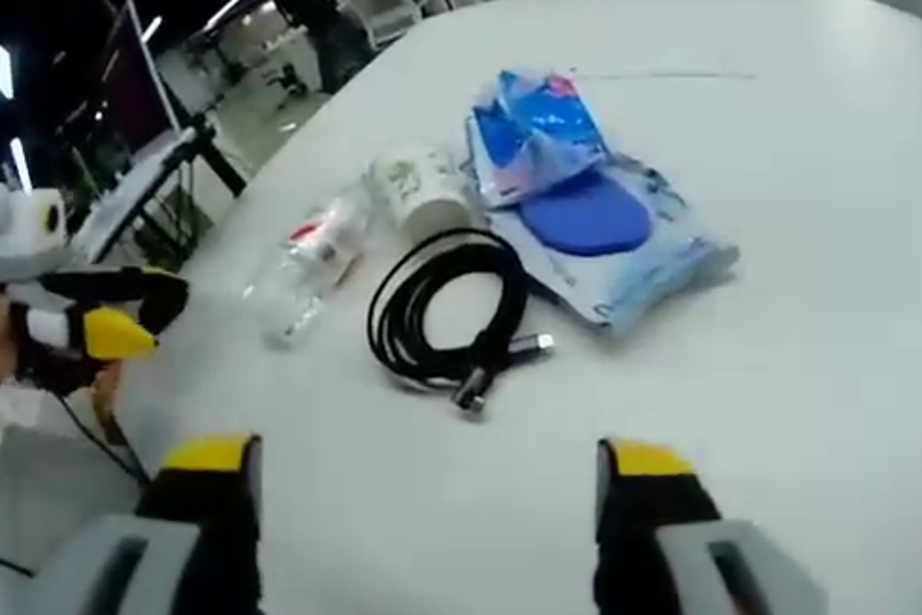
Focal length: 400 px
Prompt: I'm about to grab the bottle. How wide is it?
a: 5.6 centimeters
b: 3.7 centimeters
Response: a

